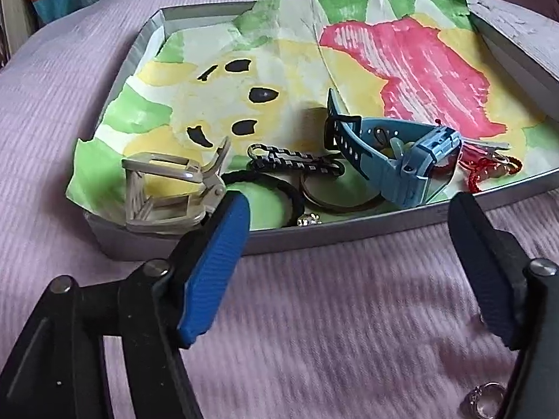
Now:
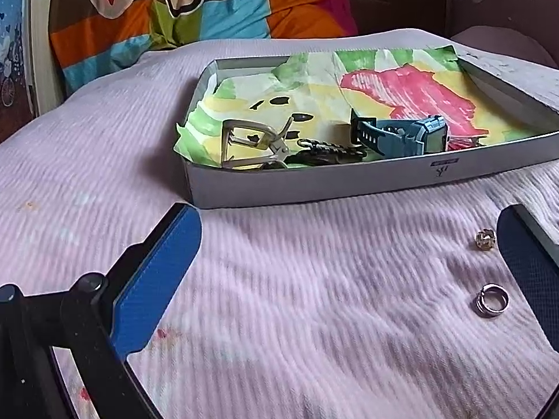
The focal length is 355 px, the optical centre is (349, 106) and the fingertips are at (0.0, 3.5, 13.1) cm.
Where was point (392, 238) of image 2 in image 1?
[371, 313]
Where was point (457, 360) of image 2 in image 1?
out of view
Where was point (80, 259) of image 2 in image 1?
out of view
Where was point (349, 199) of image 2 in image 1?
[315, 251]
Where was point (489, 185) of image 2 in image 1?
[505, 221]
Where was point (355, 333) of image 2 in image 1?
out of view
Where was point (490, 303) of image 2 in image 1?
[486, 405]
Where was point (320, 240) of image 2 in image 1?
[273, 311]
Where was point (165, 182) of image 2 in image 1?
[71, 223]
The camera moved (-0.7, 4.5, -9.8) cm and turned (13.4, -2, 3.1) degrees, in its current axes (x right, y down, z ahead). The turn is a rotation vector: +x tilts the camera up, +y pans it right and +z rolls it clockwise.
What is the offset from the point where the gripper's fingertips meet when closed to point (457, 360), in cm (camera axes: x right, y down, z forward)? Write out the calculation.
In image 1: out of view, so can't triangulate
Depth by eye ≈ 13.7 cm
Right of the camera ≈ 5.4 cm
Down from the camera ≈ 12.6 cm
Offset = (right, down, depth) − fingertips = (5.4, 12.6, 13.7) − (0.0, 3.5, 13.1) = (5.4, 9.1, 0.6) cm
Between the fingers? no
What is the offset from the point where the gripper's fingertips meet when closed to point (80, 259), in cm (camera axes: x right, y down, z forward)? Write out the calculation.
In image 1: out of view, so can't triangulate
Depth by eye ≈ 13.0 cm
Right of the camera ≈ -13.8 cm
Down from the camera ≈ 7.8 cm
Offset = (right, down, depth) − fingertips = (-13.8, 7.8, 13.0) − (0.0, 3.5, 13.1) = (-13.8, 4.3, -0.1) cm
Between the fingers? no
